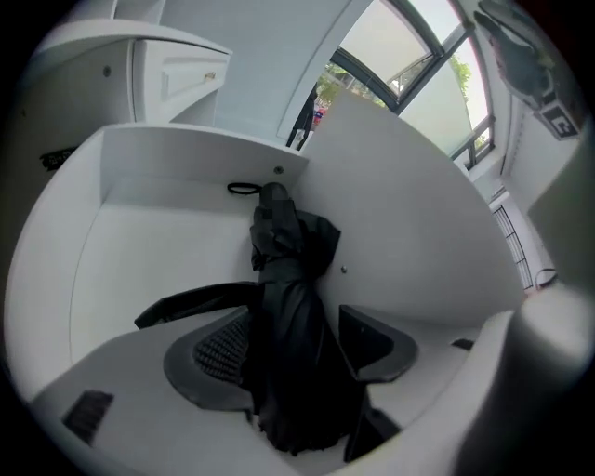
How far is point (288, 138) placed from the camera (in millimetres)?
954

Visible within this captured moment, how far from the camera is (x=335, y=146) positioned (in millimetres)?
127

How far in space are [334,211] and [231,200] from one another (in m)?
0.136

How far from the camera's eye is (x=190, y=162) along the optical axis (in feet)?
0.452

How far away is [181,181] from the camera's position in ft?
0.495

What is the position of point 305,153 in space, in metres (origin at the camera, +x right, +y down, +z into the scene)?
(0.012, -0.119, 0.180)

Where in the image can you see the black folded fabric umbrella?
(288, 271)

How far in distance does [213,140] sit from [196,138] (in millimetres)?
20

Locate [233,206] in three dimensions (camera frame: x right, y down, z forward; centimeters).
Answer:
(-8.4, -4.2, 17.7)

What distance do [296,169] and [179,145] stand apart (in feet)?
0.498

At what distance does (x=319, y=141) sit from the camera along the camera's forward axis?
0.152 m

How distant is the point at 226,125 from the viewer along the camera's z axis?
760mm

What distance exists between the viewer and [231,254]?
0.153 metres

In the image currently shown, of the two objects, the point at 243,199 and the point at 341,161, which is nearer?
the point at 341,161

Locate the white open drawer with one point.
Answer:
(157, 232)

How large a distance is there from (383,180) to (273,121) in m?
1.103

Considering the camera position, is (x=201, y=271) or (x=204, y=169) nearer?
(x=201, y=271)

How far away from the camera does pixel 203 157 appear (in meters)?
0.139
